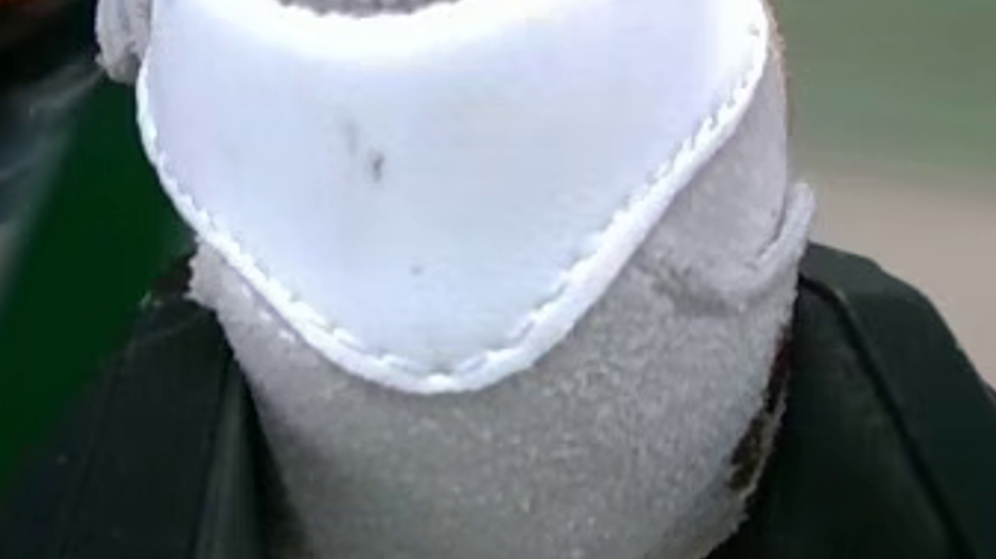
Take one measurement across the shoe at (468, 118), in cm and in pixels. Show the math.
Actual size ≈ 3.8 cm
Opposite edges: (179, 206), (770, 27)
Size in the image = sqrt((770 - 179)^2 + (206 - 27)^2) = 618 px
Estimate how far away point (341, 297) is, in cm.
6.8
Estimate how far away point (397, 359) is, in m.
0.07
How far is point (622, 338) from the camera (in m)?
0.07
